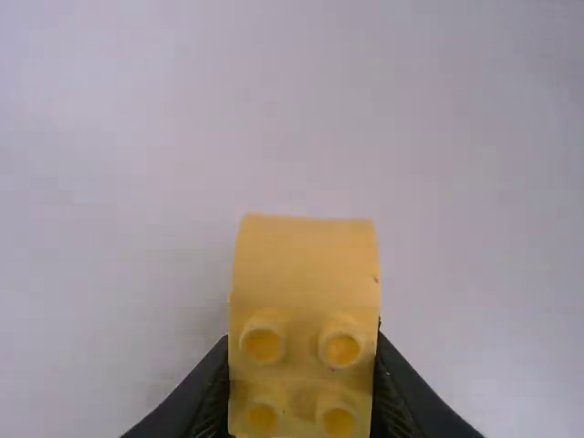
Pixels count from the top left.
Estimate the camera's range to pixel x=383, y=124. Estimated at 24.4 cm.
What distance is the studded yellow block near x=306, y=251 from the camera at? 7.3 cm.
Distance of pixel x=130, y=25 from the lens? Its depth is about 22.7 cm.
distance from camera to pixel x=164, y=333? 20.7 cm, roughly.
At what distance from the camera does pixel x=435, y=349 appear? Looks like 23.0 cm.
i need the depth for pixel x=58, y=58 21.8 cm from the camera.
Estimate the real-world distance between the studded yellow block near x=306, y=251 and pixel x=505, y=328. It comes to 22.5 cm.
